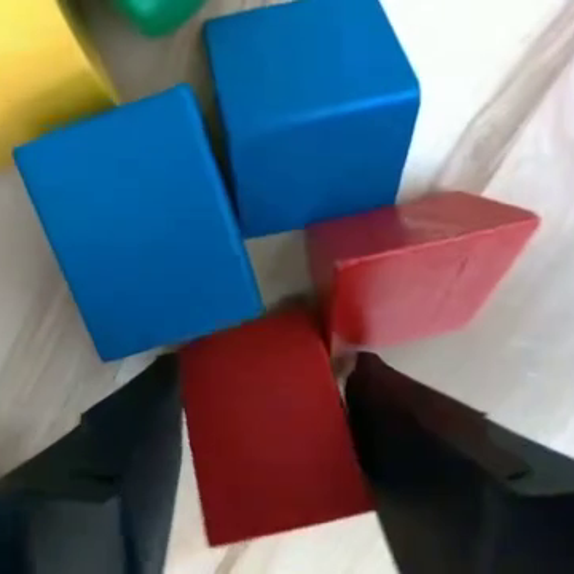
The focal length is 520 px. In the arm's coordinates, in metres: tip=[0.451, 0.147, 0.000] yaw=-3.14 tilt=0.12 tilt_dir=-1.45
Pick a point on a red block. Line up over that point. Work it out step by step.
Red block: pixel (281, 479)
Where the gripper would land: (264, 377)
Offset right in the picture ≈ 0.001 m
Offset up in the picture ≈ -0.007 m
Picture right, in the arm's axes = (cos(yaw), sin(yaw)) = (cos(-3.14), sin(-3.14)) = (-1.000, -0.002)
Picture up, in the arm's axes = (-sin(yaw), cos(yaw)) = (0.002, -1.000)
Move = offset right × picture right + offset up × picture up = 0.001 × (-1.000, -0.002) + (-0.007) × (0.002, -1.000) = (-0.001, 0.007) m
New position = tip + move = (0.451, 0.147) + (-0.001, 0.007) = (0.450, 0.154) m
Length of the move = √((-0.001)² + 0.007²) = 0.007 m
Lined up to begin with (within 0.02 m)? 0.007 < 0.02, so yes
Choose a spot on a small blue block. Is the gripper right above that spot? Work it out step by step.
Small blue block: pixel (121, 176)
Where the gripper would land: (264, 377)
Offset right in the picture ≈ -0.024 m
Offset up in the picture ≈ 0.042 m
Picture right, in the arm's axes = (cos(yaw), sin(yaw)) = (cos(-3.14), sin(-3.14)) = (-1.000, -0.002)
Picture up, in the arm's axes = (-sin(yaw), cos(yaw)) = (0.002, -1.000)
Move = offset right × picture right + offset up × picture up = -0.024 × (-1.000, -0.002) + 0.042 × (0.002, -1.000) = (0.024, -0.042) m
New position = tip + move = (0.451, 0.147) + (0.024, -0.042) = (0.475, 0.105) m
Length of the move = √(0.024² + (-0.042)²) = 0.048 m
Lined up (within 0.02 m)? 0.048 ≥ 0.02, so no
